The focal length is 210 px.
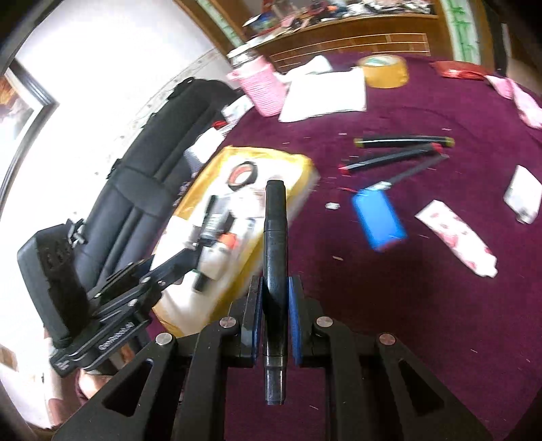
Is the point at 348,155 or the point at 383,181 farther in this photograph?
the point at 348,155

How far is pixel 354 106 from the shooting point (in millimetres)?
311

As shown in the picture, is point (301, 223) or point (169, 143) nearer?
point (301, 223)

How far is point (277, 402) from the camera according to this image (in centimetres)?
9.3

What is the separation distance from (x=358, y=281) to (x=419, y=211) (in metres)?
0.105

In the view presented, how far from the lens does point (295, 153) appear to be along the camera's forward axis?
1.082 feet

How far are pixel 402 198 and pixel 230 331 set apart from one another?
8.95 inches

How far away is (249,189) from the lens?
0.957 feet

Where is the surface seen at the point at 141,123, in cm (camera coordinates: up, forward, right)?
(71.6, 107.2, -88.3)

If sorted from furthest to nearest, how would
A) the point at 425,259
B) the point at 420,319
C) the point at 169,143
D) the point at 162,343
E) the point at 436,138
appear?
the point at 169,143 → the point at 436,138 → the point at 425,259 → the point at 420,319 → the point at 162,343

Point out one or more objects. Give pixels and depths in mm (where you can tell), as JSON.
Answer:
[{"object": "maroon tablecloth", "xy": [407, 305], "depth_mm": 157}, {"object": "patterned tube", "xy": [455, 238]}, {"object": "black marker", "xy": [274, 245], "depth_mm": 123}, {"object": "blue lighter", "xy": [379, 221], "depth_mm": 195}, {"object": "tray", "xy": [298, 169]}, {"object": "pink-wrapped can", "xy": [262, 84], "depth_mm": 361}]

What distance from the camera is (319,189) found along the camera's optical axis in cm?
27.2

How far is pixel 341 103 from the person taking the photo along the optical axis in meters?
0.330

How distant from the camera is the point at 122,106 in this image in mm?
938

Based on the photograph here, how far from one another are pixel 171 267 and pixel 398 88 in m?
0.487

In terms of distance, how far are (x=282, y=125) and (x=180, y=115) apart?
41.50 inches

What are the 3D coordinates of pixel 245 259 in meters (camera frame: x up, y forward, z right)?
(-0.033, 0.227, -0.030)

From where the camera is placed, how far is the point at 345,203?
0.795 feet
